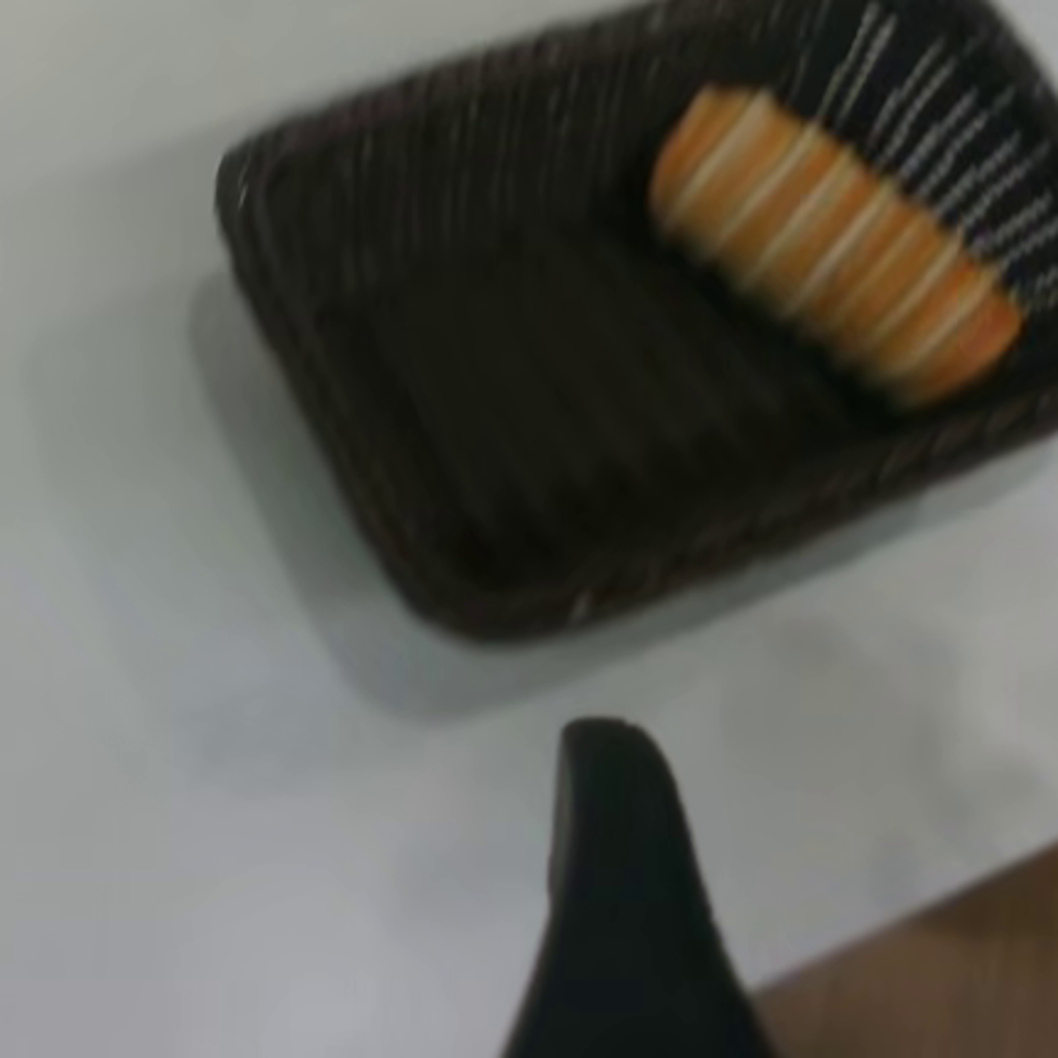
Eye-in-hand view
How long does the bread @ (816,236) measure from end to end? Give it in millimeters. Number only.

145

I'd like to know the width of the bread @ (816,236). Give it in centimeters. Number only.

6.2

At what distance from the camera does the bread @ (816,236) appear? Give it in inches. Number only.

22.2

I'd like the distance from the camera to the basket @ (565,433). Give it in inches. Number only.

22.2

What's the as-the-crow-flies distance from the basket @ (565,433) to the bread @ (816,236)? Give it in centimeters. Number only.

11.8

